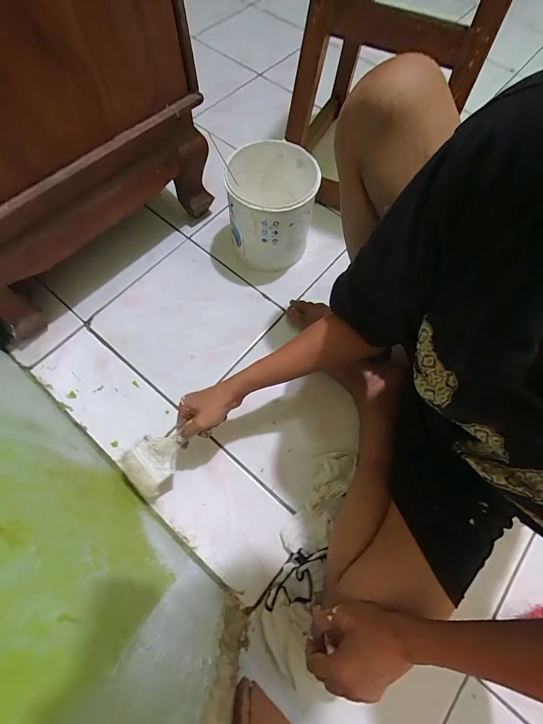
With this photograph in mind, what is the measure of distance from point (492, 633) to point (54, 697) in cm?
39.3

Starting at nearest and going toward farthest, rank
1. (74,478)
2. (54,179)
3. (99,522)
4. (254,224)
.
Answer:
(99,522), (74,478), (54,179), (254,224)

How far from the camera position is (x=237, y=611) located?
0.511m

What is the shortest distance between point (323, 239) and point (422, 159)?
40.7 cm

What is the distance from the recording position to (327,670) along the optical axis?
0.376 m

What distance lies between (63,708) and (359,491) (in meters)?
0.417

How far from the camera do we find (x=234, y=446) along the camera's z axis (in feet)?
1.988

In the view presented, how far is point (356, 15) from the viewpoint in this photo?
0.688m

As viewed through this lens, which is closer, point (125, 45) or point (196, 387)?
point (125, 45)

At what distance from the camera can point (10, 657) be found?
0.170 metres

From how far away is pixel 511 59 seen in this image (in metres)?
1.059

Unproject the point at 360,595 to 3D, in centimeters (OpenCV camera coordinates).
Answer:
(11.2, 29.6, 41.6)

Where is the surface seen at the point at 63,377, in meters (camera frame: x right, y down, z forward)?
(-0.408, 0.029, 0.645)

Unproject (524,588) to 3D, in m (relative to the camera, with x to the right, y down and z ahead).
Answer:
(0.417, 0.373, 0.542)

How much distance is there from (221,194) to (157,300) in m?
0.310

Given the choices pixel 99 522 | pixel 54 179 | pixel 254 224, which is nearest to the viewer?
pixel 99 522

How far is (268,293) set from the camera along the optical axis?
0.737 meters

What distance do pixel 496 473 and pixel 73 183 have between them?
2.223 ft

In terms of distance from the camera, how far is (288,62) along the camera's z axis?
3.482ft

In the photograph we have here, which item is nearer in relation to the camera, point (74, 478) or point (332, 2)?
point (74, 478)

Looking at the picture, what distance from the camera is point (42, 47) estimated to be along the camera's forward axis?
45.5 centimetres

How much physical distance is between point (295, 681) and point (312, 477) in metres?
0.284

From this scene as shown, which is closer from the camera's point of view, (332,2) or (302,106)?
(332,2)
